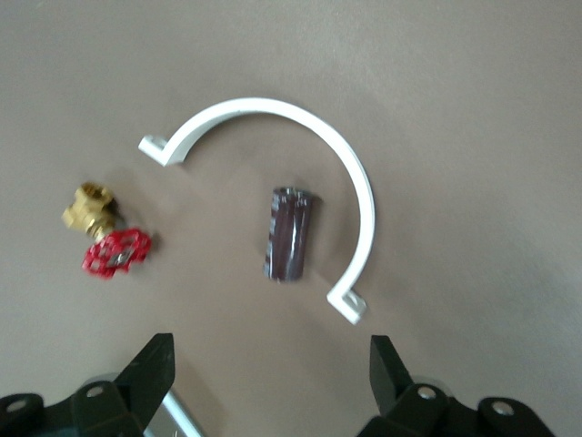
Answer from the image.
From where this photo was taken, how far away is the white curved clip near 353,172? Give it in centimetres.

roughly 22.0 centimetres

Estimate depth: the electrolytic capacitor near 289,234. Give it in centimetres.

roughly 23.7 centimetres

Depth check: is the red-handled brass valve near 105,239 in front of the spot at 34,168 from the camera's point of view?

yes

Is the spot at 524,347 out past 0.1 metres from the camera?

yes

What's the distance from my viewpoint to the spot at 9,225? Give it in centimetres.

roughly 33.4 centimetres

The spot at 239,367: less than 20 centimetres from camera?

no

